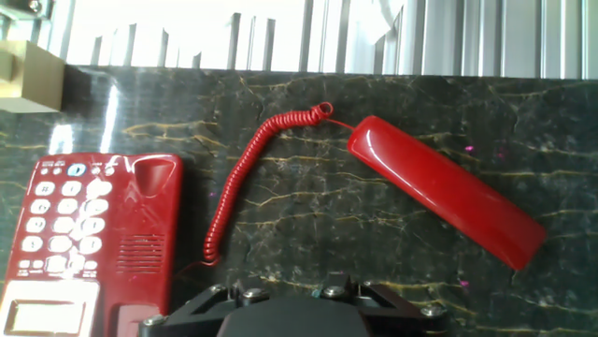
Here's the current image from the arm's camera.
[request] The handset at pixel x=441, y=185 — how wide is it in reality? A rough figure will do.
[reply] About 45 mm
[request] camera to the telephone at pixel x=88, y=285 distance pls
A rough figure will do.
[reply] About 390 mm
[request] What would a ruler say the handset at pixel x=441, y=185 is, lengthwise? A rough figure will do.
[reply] About 192 mm
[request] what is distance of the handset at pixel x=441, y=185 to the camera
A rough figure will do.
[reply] About 378 mm
